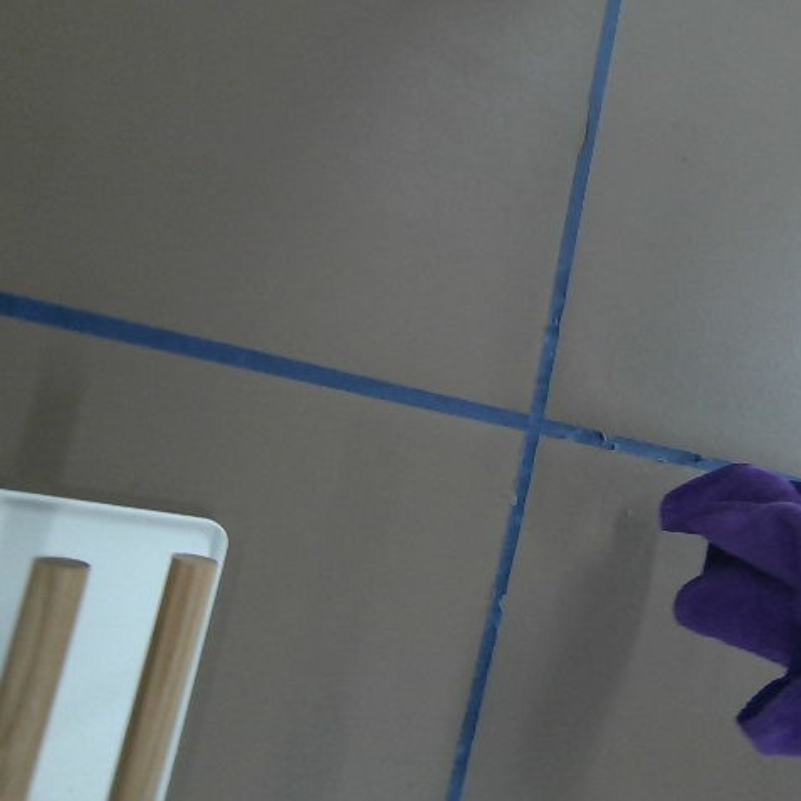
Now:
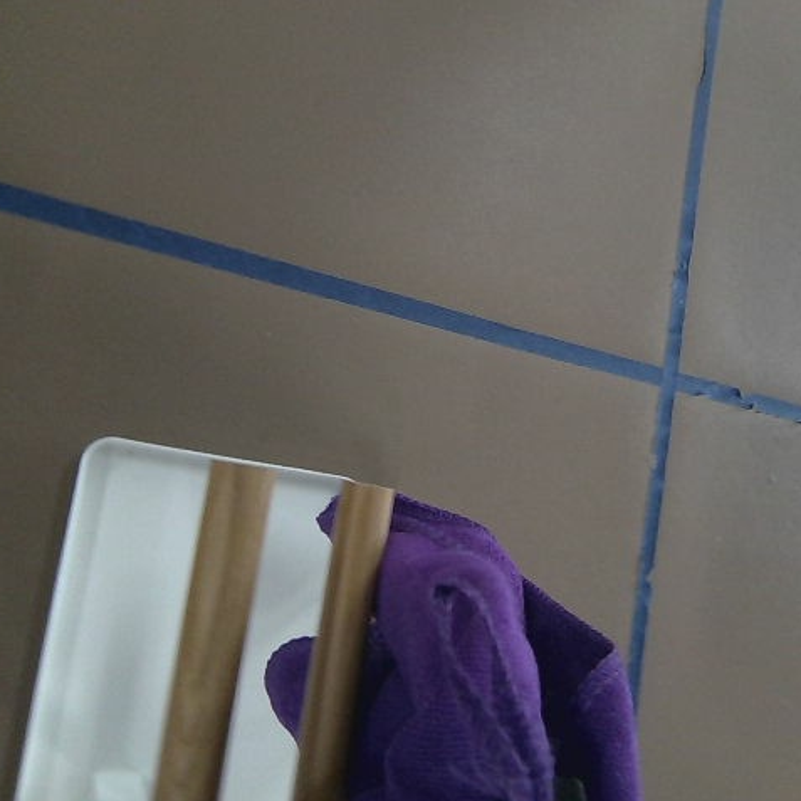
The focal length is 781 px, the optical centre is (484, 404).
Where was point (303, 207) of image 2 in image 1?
[182, 273]
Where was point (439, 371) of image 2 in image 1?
[310, 422]
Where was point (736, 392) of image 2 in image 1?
[599, 435]
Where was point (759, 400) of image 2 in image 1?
[622, 442]
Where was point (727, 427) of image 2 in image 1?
[589, 467]
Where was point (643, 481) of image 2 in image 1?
[504, 517]
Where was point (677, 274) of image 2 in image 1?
[548, 329]
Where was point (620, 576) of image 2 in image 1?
[477, 603]
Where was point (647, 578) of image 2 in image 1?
[499, 603]
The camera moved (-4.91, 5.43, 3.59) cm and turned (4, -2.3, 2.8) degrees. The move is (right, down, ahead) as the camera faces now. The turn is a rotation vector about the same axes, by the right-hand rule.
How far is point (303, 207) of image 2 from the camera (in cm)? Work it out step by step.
Match in image 1: (182, 273)
Lens distortion: small
With the camera's turn undone = (182, 273) rotated by (-4, 2.3, -2.8) degrees = (215, 344)
Parallax in y = 344 - 207 = 137 px
Pixels from centre = 344 - 404 = -60 px
Depth = (focal length · move down - pixels from centre · move ahead) / parallax = (781 · 5.43 - (-60) · 3.59) / 137 = (4240.83 - (-215.4)) / 137 = 4456.23 / 137 = 32.5 cm
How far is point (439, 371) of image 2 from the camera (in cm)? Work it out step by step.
Match in image 1: (310, 422)
Lens distortion: small
With the camera's turn undone = (310, 422) rotated by (-4, 2.3, -2.8) degrees = (344, 484)
Parallax in y = 484 - 371 = 113 px
Pixels from centre = 484 - 404 = 80 px
Depth = (focal length · move down - pixels from centre · move ahead) / parallax = (781 · 5.43 - 80 · 3.59) / 113 = (4240.83 - 287.2) / 113 = 3953.63 / 113 = 35.0 cm
